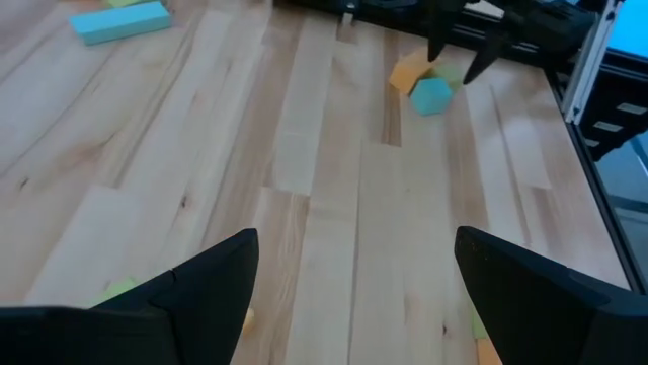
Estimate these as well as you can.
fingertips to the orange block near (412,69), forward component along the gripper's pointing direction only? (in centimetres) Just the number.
30.4
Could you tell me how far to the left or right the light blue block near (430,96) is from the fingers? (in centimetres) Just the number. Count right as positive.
10.4
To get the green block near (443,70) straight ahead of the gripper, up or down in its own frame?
up
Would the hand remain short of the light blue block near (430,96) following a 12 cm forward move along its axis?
Yes
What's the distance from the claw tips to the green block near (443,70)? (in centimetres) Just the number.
35.2
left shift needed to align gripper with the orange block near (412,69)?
No
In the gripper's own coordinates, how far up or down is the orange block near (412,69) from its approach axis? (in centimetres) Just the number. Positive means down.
-5.3
